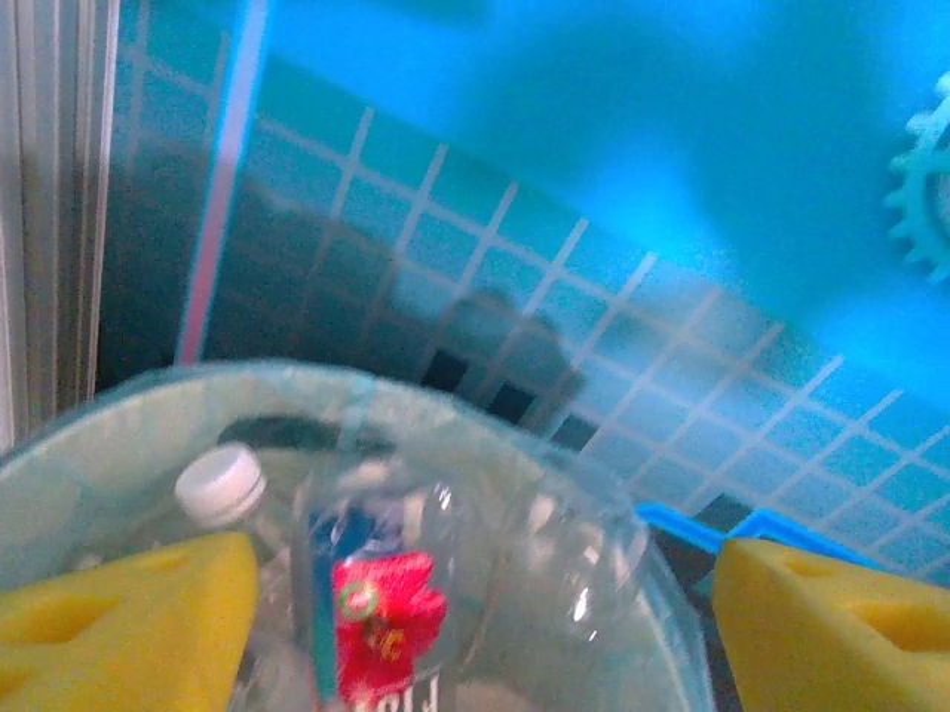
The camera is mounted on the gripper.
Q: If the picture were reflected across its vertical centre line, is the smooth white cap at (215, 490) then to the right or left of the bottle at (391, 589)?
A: Right
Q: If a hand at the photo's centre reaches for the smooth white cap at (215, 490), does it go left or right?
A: Left
